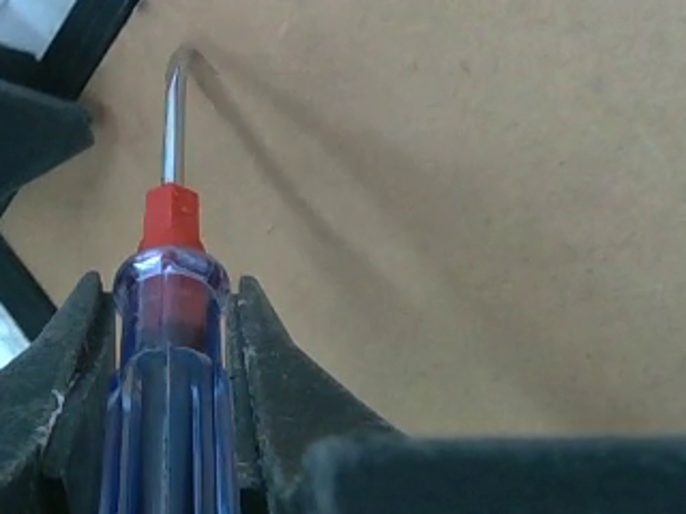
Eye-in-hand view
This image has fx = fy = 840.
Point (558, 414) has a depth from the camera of 19.5 centimeters.
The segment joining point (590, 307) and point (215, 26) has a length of 11.1 centimeters.
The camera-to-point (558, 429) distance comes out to 19.6 centimeters.
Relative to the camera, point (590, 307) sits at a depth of 18.7 centimeters.
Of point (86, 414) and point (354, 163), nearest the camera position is point (86, 414).
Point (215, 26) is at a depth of 20.9 centimeters.
